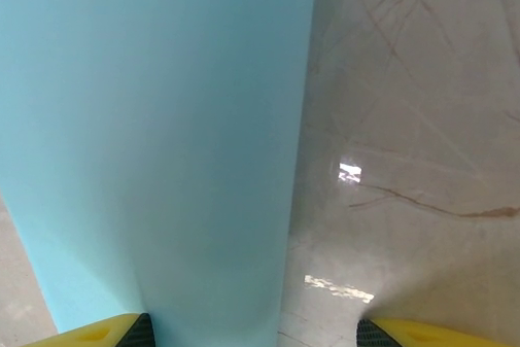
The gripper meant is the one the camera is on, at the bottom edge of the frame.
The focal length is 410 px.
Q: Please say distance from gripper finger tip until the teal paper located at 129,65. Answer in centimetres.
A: ~6.4 centimetres.
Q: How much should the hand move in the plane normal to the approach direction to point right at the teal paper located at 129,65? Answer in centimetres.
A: Left: 2.4 centimetres, up: 5.9 centimetres.
